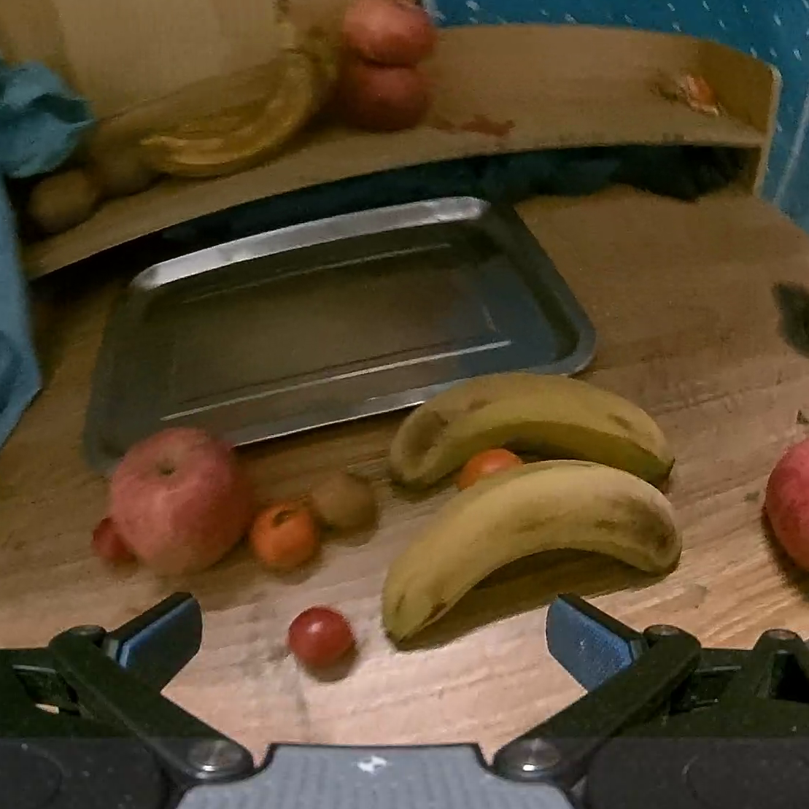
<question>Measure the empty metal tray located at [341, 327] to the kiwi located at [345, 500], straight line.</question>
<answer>13.8 centimetres</answer>
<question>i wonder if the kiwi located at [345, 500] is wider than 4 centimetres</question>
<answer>No</answer>
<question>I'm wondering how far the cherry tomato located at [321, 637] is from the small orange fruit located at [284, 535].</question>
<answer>4.7 centimetres</answer>
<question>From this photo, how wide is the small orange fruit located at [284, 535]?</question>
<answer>3.2 centimetres</answer>
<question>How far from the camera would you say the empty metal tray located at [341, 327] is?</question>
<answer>32.5 centimetres</answer>
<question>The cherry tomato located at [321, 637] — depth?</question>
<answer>20.1 centimetres</answer>
